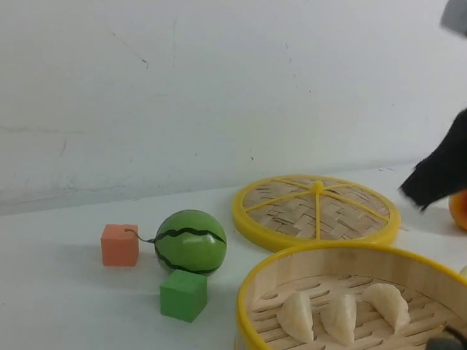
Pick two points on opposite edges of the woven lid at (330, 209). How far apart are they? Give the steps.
Physical size ≈ 20.4 cm
Edge pixels: (232, 216), (394, 206)
Size in the image = √((394 - 232)² + (216 - 206)²) = 162 px
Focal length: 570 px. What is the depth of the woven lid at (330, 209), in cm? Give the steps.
Depth = focal length · physical size / size in the image = 570 · 20.4 / 162 = 71.8 cm
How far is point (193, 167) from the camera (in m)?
0.79
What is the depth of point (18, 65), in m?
0.64
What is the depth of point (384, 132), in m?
0.89
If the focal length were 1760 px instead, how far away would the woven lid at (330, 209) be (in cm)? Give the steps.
Depth = focal length · physical size / size in the image = 1760 · 20.4 / 162 = 221.6 cm
